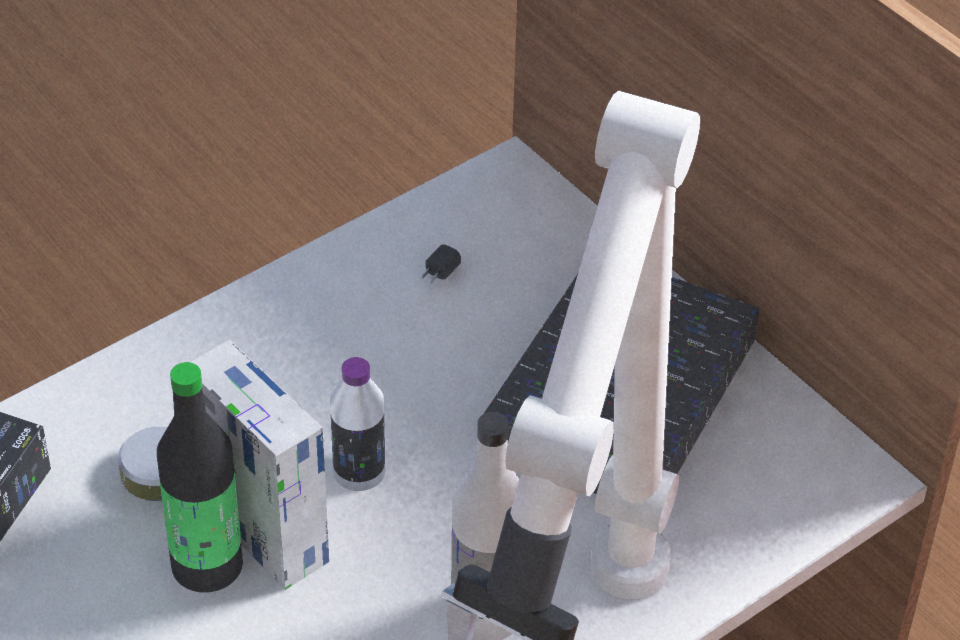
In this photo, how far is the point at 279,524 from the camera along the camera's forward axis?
7.696 ft

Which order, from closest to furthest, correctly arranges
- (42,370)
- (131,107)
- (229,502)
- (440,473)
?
(229,502)
(440,473)
(42,370)
(131,107)

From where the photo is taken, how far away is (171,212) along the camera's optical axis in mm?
3911

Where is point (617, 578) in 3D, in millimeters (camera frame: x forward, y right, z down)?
(2401, 144, 270)

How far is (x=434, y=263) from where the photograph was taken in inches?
107.49

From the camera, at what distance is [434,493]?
251.8 cm

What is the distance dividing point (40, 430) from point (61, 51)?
184.9 cm

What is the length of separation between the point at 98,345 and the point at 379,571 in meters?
1.37

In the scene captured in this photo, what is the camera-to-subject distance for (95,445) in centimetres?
255.8

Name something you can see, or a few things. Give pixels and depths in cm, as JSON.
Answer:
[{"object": "box", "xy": [270, 464], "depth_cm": 228.7}]

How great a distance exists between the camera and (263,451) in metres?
2.29

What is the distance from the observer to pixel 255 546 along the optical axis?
7.978 feet

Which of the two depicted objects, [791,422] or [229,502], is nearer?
[229,502]

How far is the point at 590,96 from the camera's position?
2745mm

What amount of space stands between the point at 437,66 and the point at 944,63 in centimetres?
206.4

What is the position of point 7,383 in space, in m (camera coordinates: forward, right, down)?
(3.636, -0.747, 0.100)

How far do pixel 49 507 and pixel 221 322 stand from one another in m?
0.33

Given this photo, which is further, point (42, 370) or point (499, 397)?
point (42, 370)
